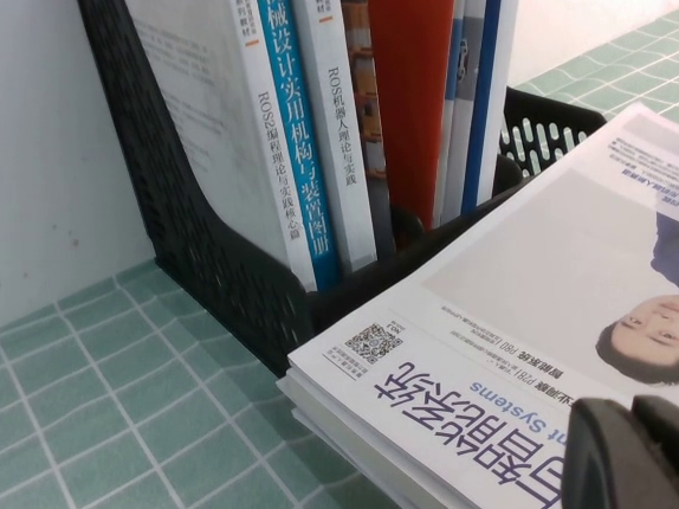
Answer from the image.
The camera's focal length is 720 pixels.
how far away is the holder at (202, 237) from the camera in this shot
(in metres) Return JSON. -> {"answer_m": 0.48}
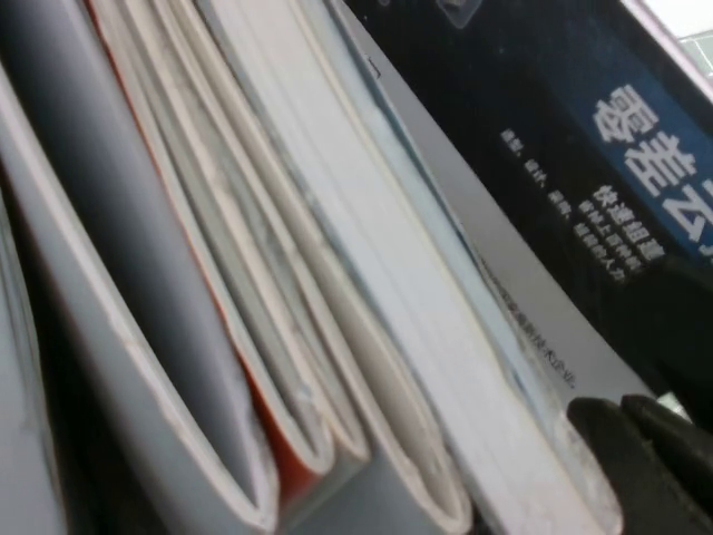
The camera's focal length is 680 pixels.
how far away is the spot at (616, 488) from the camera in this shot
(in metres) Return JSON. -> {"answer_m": 0.09}
